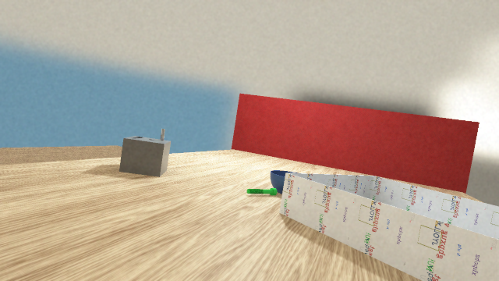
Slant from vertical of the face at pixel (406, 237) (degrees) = 0
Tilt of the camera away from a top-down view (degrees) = 87
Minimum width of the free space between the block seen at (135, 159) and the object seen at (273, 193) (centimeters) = 18.8
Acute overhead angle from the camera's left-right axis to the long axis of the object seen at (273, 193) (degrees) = 31
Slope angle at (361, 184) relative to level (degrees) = 90
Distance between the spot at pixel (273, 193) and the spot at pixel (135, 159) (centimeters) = 29.4
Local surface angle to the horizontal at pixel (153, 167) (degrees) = 90
